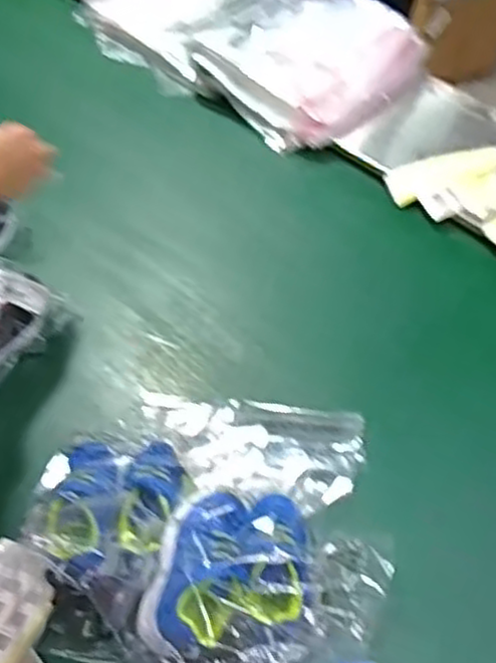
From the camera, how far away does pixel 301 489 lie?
2.477ft

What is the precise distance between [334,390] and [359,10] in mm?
645

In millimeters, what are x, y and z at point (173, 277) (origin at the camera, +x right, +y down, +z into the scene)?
(-97, -67, 956)

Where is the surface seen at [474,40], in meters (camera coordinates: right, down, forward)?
(0.628, -0.800, 2.188)

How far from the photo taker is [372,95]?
116.7 centimetres

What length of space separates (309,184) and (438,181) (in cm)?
17.8

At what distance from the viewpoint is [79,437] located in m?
0.754

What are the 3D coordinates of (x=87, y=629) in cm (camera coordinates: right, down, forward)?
(-14.8, 27.5, 65.1)

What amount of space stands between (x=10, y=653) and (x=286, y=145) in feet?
2.668

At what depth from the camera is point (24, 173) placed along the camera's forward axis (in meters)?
0.857

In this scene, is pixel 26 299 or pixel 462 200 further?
pixel 462 200

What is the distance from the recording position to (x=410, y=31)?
1214 millimetres

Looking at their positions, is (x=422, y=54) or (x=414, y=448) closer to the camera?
(x=414, y=448)

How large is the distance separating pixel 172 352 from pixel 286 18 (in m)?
0.626

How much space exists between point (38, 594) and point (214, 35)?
0.908 metres

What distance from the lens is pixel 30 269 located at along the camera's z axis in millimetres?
932

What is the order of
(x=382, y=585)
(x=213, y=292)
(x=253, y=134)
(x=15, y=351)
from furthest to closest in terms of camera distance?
(x=253, y=134), (x=213, y=292), (x=15, y=351), (x=382, y=585)

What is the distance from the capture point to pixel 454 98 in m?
1.220

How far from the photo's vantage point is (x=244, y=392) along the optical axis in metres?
0.890

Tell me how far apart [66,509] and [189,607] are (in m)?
0.152

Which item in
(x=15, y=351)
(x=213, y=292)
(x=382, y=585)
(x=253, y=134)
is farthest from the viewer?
(x=253, y=134)

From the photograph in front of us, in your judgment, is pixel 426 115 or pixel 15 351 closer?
pixel 15 351

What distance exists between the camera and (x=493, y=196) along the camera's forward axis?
1036 mm
